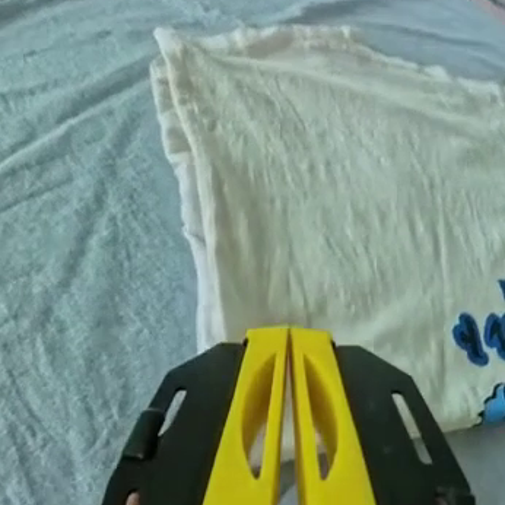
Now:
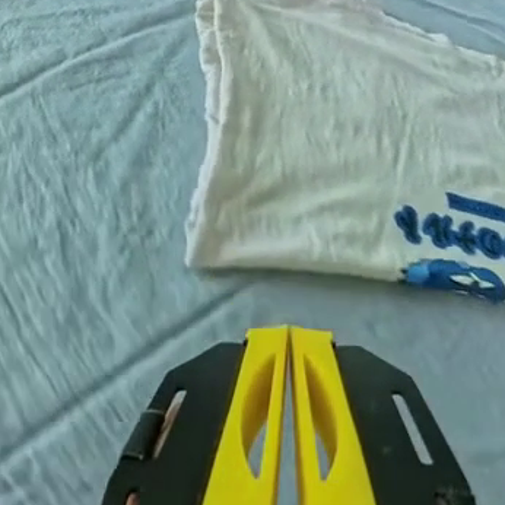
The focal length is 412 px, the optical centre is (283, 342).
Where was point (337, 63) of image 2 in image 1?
[336, 125]
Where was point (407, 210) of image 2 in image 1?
[465, 320]
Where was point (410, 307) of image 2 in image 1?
[492, 451]
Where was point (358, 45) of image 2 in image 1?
[356, 98]
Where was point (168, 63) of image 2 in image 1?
[120, 157]
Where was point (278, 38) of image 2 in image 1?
[256, 101]
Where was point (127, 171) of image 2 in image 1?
[90, 336]
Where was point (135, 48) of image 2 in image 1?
[73, 141]
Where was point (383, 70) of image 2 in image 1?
[392, 126]
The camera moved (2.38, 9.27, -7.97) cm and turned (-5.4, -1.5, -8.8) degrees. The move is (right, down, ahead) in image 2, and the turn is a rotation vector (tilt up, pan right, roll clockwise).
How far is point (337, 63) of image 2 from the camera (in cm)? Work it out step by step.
In image 1: (336, 125)
Lens distortion: too large to triangulate
Depth ≈ 36.1 cm
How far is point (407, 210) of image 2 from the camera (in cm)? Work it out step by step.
In image 1: (465, 320)
Lens distortion: too large to triangulate
Depth ≈ 33.0 cm
